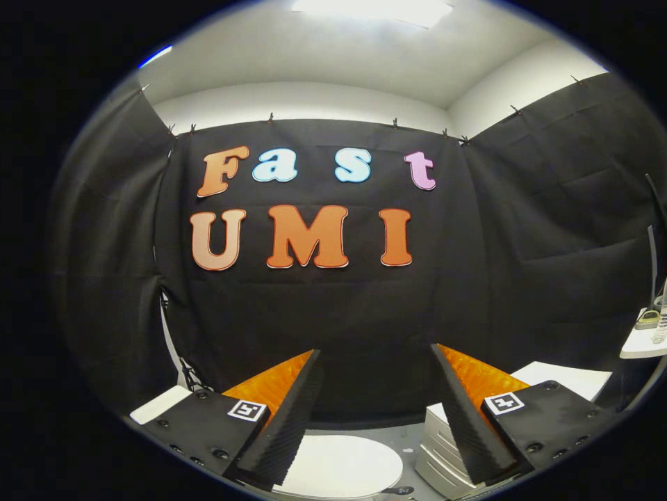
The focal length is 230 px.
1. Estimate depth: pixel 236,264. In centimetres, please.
113.6 centimetres.
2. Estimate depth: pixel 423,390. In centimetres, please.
105.7 centimetres.
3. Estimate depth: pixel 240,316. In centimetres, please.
110.8 centimetres.
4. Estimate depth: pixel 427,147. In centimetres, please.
135.4 centimetres.
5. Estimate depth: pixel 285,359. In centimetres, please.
108.0 centimetres.
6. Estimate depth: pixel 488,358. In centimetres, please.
104.2 centimetres.
